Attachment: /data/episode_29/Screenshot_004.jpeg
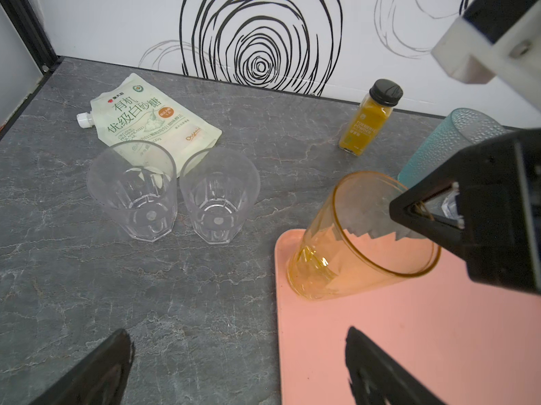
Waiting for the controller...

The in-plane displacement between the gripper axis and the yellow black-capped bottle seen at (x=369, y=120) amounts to 8.1 inches right and 1.7 inches up.
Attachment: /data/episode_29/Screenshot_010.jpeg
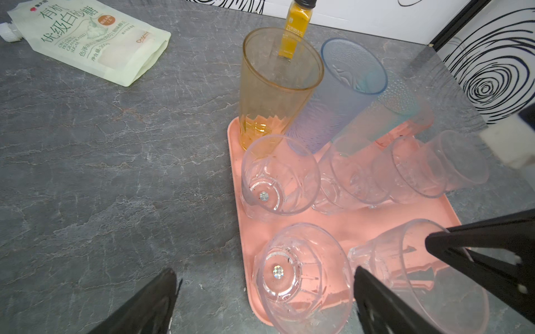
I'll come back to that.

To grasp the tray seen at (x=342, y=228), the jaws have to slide right.
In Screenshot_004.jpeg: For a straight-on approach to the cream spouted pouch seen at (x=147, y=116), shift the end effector 5.7 inches left and 1.7 inches up.
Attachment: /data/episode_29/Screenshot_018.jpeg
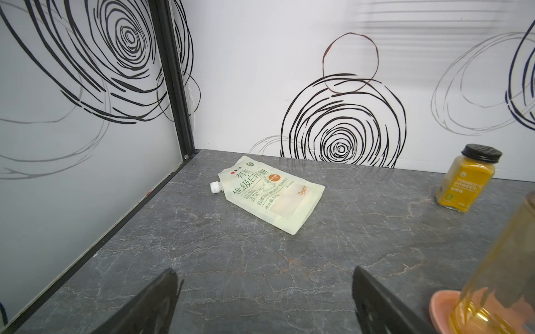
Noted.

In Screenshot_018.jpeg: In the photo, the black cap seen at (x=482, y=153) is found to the right of the gripper.
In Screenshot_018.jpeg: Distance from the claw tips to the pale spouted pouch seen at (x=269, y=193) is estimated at 9.7 inches.
